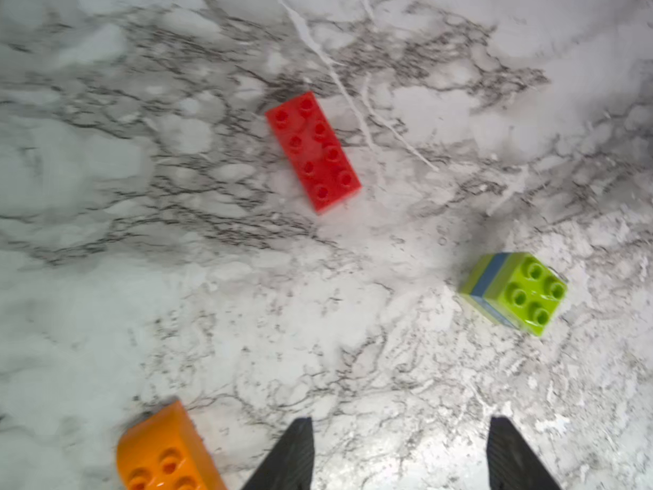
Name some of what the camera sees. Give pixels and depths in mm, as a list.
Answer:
- orange rounded brick [170,474]: 203 mm
- red long brick [313,151]: 214 mm

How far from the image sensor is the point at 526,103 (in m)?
0.23

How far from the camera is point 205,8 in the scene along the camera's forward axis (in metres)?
0.23

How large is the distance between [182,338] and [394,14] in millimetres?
235

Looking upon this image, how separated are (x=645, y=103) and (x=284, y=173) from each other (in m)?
0.28

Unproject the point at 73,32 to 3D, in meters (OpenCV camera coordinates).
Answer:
(-0.140, -0.114, 0.232)

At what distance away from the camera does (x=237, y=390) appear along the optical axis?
0.741ft

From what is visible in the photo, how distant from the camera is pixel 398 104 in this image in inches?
9.20

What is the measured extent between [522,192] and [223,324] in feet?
0.69

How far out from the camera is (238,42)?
0.23 m

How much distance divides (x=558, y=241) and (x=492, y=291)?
0.09 m

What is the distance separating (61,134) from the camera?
9.06 inches

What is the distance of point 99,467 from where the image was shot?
22.4 cm

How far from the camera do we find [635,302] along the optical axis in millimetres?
229

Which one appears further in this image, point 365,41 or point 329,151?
point 365,41

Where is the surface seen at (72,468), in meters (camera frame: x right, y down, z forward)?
(-0.131, 0.110, 0.224)
